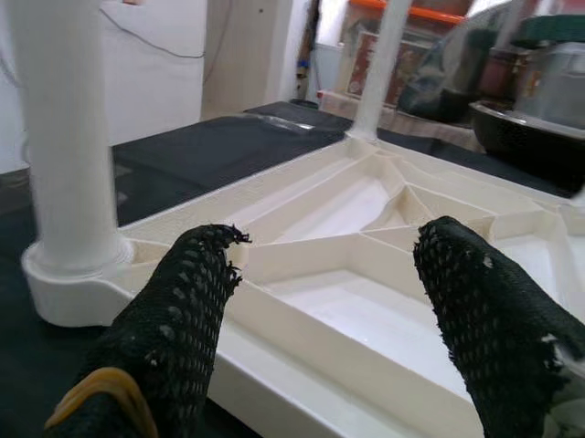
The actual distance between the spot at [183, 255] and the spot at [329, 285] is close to 194 millimetres.
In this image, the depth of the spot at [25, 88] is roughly 145 millimetres.
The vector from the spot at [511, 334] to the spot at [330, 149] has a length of 444 millimetres.
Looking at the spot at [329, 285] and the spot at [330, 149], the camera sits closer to the spot at [329, 285].
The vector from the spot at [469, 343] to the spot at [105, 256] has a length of 177 millimetres.
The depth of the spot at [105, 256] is 191 millimetres.
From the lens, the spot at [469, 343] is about 75 millimetres away.
